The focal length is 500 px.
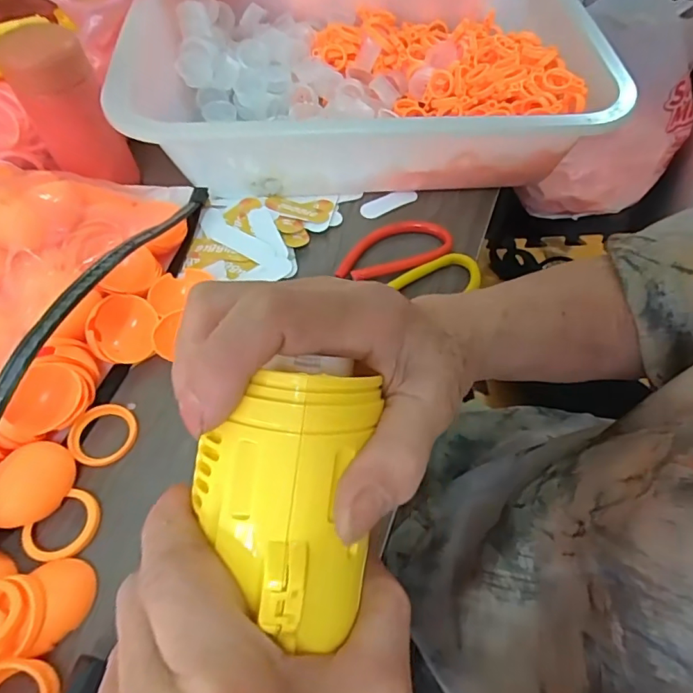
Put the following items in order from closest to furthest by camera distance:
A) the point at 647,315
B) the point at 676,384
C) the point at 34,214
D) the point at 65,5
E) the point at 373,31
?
the point at 676,384 < the point at 647,315 < the point at 34,214 < the point at 65,5 < the point at 373,31

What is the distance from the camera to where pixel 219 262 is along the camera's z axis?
0.363m

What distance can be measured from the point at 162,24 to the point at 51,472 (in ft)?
1.243

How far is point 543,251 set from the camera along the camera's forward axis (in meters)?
0.699

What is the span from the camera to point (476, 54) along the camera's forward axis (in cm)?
42.6

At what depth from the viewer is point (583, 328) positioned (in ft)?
0.853

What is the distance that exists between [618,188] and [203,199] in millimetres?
618

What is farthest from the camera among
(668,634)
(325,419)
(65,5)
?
(65,5)

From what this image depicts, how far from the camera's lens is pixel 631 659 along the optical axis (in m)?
0.178

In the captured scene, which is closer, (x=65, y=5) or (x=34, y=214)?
(x=34, y=214)

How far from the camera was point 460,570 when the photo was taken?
1.106 ft

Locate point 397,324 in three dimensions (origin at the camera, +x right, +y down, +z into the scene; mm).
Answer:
(17, -8, 162)

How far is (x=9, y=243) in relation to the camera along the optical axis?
323 millimetres

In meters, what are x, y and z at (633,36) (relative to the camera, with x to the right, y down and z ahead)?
(0.397, -0.427, 0.627)

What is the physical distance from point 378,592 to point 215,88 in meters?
0.439

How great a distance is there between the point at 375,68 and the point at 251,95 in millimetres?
120

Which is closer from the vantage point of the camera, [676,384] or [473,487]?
[676,384]

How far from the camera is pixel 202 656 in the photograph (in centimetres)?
12.5

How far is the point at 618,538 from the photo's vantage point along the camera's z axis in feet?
0.638

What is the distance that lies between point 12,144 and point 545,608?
465mm

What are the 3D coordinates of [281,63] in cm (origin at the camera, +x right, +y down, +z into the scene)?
(-6.0, -26.8, 45.7)

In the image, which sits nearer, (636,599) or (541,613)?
(636,599)

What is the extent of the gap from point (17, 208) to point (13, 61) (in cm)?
9.2
